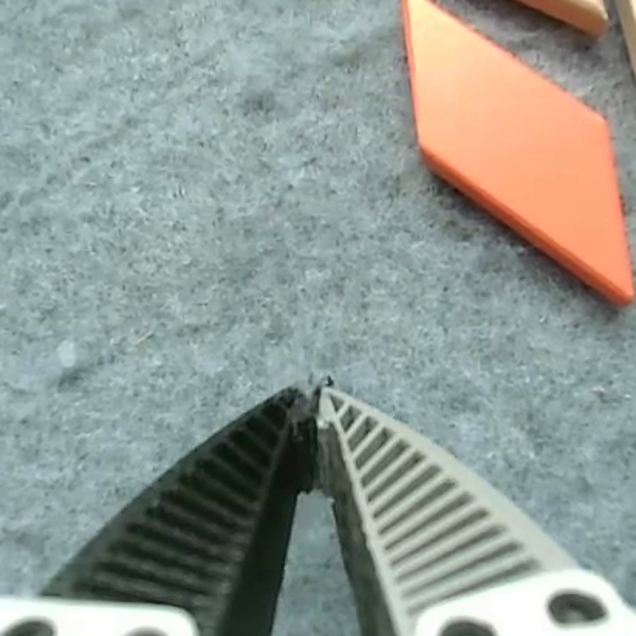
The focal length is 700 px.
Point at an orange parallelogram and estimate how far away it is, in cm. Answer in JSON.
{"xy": [519, 157], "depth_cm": 13.0}
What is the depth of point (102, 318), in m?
0.15
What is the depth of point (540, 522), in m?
0.13
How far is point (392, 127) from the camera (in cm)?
14.5
